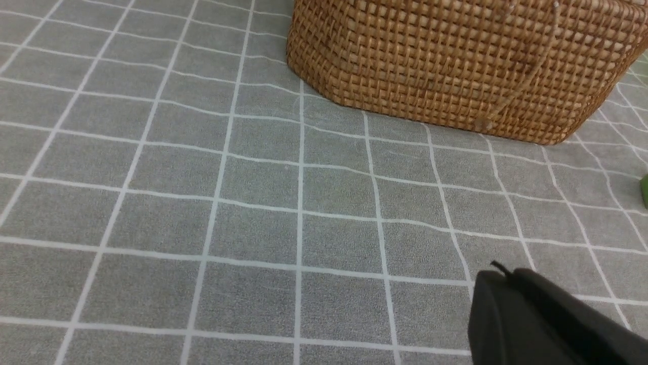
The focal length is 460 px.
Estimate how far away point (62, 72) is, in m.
0.313
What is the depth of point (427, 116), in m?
0.370
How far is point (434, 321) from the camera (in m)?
0.251
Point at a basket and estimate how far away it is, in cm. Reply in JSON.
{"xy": [455, 61], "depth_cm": 33.1}
